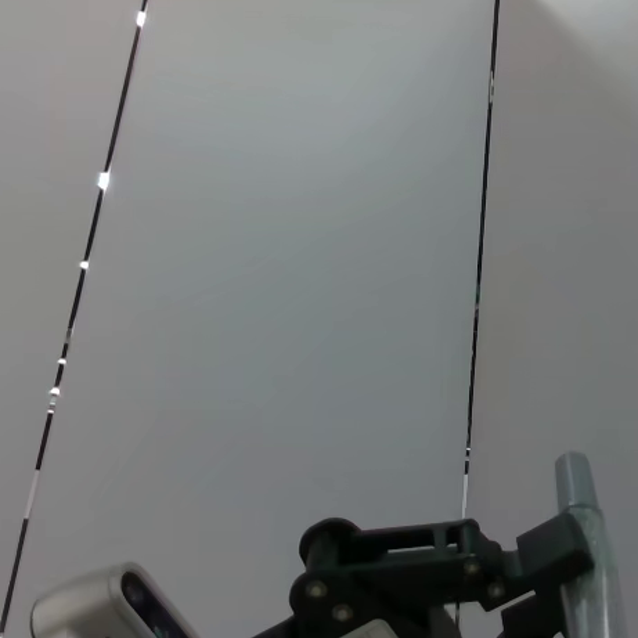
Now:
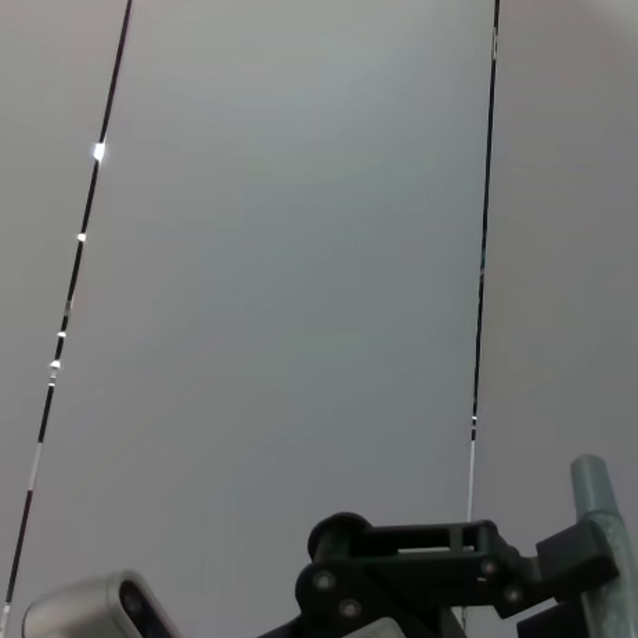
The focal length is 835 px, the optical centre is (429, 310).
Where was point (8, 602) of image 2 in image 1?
[2, 629]
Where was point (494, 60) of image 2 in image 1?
[491, 103]
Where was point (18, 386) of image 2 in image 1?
[17, 411]
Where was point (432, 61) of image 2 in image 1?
[430, 101]
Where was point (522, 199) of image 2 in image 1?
[515, 237]
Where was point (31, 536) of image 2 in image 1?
[24, 559]
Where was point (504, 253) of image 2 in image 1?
[497, 289]
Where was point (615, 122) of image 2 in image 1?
[605, 165]
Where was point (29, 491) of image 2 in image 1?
[25, 519]
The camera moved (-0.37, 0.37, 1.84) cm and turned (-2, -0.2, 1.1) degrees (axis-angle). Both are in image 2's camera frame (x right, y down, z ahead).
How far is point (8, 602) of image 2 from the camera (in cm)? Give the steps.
Match in image 1: (2, 629)
Lens distortion: small
Without the rotation = (2, 629) rotated by (2, 0.2, -1.1) degrees = (17, 603)
Disparity in x = 17 - 8 = 9 px, too small to triangulate
Depth ≈ 65.7 cm
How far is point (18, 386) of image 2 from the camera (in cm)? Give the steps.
Match in image 1: (17, 411)
Lens distortion: small
Without the rotation = (17, 411) rotated by (2, 0.2, -1.1) degrees = (24, 389)
Disparity in x = 24 - 18 = 6 px, too small to triangulate
Depth ≈ 69.3 cm
